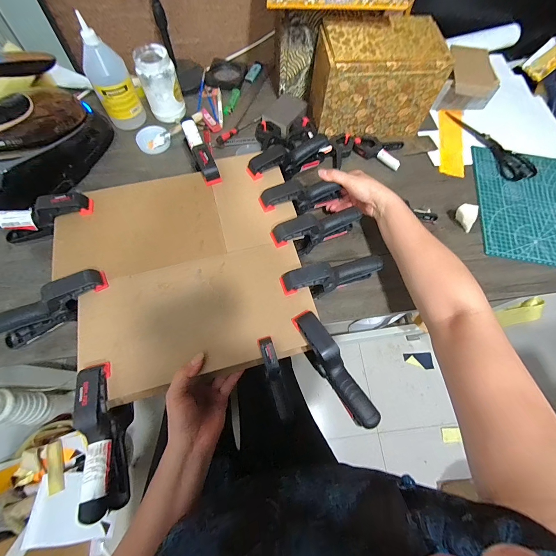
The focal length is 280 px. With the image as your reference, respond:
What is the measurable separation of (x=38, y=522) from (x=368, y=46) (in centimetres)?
130.7

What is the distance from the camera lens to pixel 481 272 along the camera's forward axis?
0.536m

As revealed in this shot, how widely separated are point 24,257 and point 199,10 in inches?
25.85

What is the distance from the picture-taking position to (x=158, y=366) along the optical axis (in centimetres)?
38.4

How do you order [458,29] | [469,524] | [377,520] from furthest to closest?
[458,29], [377,520], [469,524]

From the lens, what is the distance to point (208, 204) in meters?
0.474

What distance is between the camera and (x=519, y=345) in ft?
4.048

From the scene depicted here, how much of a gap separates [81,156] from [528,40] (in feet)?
4.553

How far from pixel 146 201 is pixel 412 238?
17.50 inches

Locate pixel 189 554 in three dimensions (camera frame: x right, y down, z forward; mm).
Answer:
(-74, 232, 232)

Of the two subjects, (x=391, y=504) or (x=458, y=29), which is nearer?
(x=391, y=504)

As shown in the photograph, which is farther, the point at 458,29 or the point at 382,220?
the point at 458,29

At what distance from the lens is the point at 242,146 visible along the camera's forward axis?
60.9 cm

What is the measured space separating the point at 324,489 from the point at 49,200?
21.37 inches

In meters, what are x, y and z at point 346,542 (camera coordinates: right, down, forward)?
(0.052, 0.200, 0.209)

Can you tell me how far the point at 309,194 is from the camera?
1.624 ft

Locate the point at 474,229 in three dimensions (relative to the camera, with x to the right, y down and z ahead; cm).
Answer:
(39.7, -9.7, 55.8)

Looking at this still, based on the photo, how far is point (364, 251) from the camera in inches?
21.12

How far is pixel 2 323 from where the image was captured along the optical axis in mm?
388

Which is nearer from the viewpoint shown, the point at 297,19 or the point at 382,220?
the point at 382,220

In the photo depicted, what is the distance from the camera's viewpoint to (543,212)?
23.16 inches

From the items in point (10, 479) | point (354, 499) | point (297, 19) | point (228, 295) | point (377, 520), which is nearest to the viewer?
point (377, 520)

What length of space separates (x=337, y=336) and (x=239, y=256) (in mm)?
847
